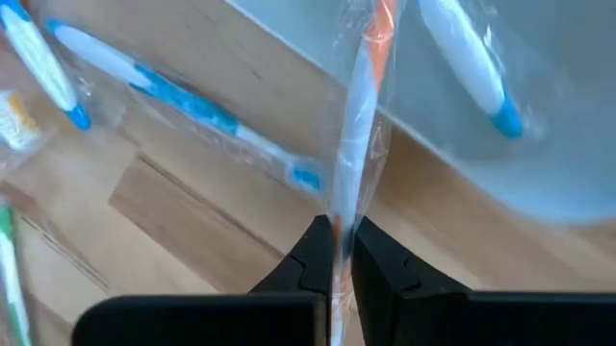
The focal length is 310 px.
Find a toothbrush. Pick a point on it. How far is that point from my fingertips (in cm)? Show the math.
Where the fingertips would meet: pixel (344, 226), depth ≈ 10.9 cm
Toothbrush: pixel (26, 39), depth ≈ 16.3 cm
Ahead = object depth - fingertip depth = 16.3 - 10.9 = 5.4 cm
Right of the fingertips ≈ -16.2 cm
Down from the fingertips ≈ -8.9 cm
Straight-line distance = √(ahead² + right² + down²) = √(5.4² + (-16.2)² + (-8.9)²) = 19.3 cm
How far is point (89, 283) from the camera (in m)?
0.19
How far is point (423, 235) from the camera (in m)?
0.15
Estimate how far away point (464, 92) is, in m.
0.13
